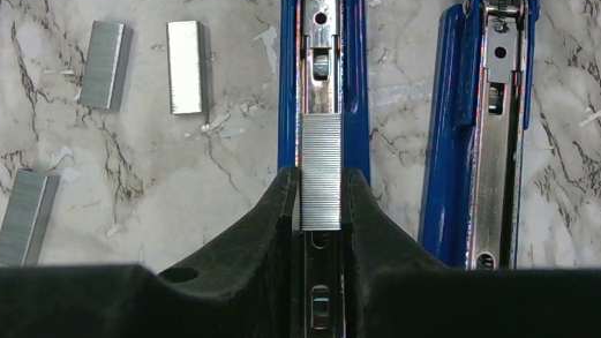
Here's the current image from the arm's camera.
The physical width of the silver staple strip located at <318, 124> comes out to 0.01 m.
The span of the silver staple strip located at <318, 124> along its longest direction is 0.03 m.
